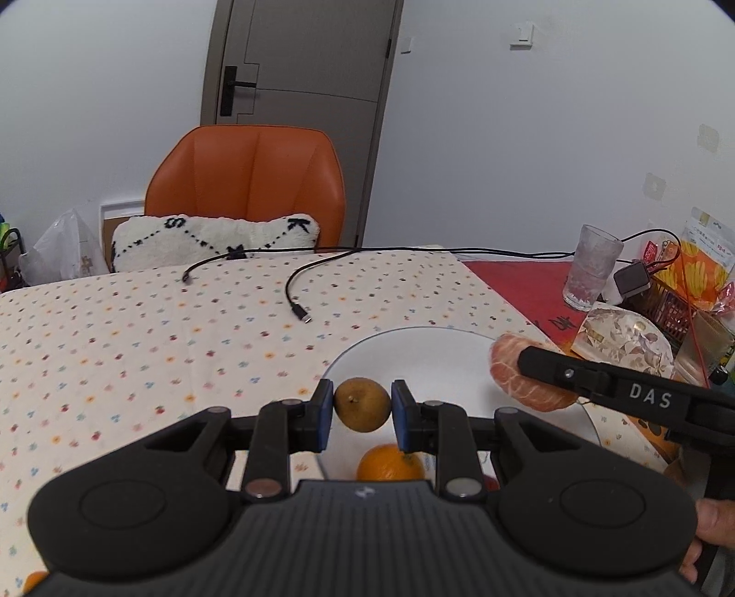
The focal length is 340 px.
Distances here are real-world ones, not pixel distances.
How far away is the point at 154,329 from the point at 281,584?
30.8 cm

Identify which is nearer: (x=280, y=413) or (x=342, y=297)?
(x=280, y=413)

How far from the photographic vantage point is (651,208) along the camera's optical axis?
55.2 centimetres

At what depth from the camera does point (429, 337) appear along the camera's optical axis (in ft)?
0.913

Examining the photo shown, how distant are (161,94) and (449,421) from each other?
1.607 meters

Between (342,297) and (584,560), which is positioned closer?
(584,560)

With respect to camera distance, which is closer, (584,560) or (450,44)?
(584,560)

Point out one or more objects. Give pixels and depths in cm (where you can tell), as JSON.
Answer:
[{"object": "small brown round fruit", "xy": [362, 403], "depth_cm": 13.5}, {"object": "glass", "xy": [593, 267]}, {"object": "orange chair", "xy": [248, 184], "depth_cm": 73.4}, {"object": "flowered cloth", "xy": [138, 331], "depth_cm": 27.3}, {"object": "patterned tissue pack", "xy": [620, 340], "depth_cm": 30.9}, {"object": "white plate", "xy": [427, 354], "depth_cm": 27.4}]

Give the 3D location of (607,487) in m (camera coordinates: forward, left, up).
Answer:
(0.050, -0.050, -0.037)

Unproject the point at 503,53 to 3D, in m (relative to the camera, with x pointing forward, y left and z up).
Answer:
(0.822, -0.451, 0.828)

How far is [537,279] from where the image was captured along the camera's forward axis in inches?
20.89

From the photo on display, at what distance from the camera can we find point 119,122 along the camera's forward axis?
1020 millimetres

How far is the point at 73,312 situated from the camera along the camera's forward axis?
0.270 meters

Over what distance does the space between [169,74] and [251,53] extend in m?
0.368

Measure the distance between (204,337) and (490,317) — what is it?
316 millimetres

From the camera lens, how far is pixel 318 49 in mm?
1215

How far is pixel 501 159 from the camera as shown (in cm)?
95.4

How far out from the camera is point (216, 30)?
0.980 m
